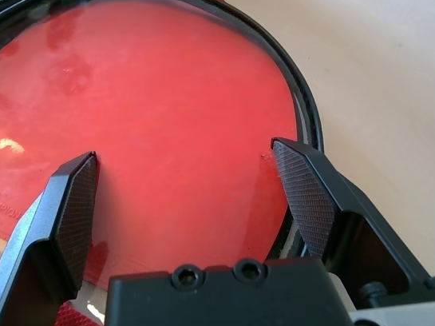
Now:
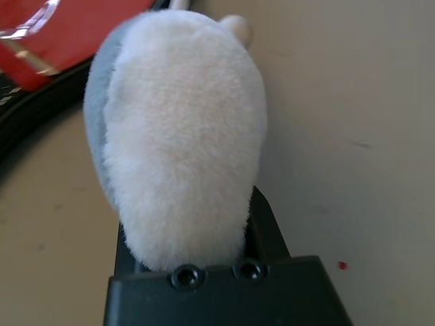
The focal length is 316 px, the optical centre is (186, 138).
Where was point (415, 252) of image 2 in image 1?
out of view
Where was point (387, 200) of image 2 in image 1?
out of view
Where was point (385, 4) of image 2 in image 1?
out of view
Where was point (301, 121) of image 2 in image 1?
out of view
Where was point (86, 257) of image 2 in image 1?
out of view
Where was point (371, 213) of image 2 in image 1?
out of view
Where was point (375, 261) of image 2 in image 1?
out of view
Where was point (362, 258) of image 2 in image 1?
out of view
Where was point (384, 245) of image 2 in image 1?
out of view
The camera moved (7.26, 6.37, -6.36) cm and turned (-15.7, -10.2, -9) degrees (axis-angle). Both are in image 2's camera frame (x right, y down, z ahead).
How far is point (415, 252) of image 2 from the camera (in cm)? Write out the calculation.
In image 1: out of view, so can't triangulate
Depth by eye ≈ 18.4 cm
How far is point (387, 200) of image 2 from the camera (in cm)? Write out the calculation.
In image 1: out of view, so can't triangulate
Depth by eye ≈ 18.6 cm
